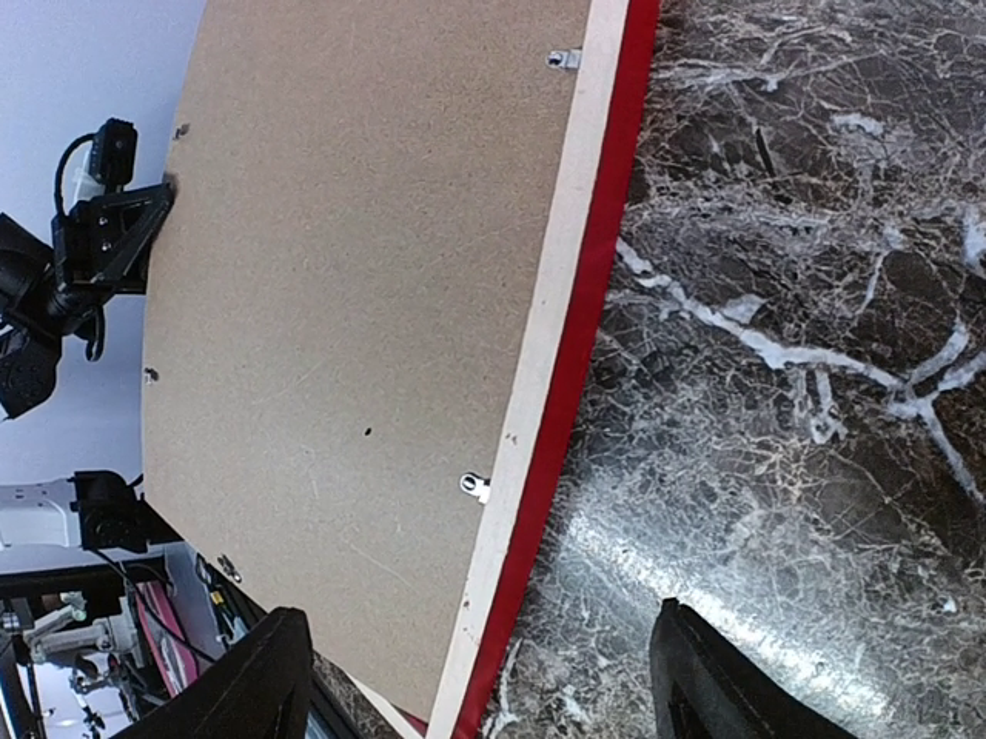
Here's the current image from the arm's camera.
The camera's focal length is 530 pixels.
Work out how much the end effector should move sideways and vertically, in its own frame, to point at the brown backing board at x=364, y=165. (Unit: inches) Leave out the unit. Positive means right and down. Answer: -1.9, -3.0
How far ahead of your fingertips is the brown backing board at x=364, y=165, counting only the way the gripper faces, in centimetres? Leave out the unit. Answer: 16.1
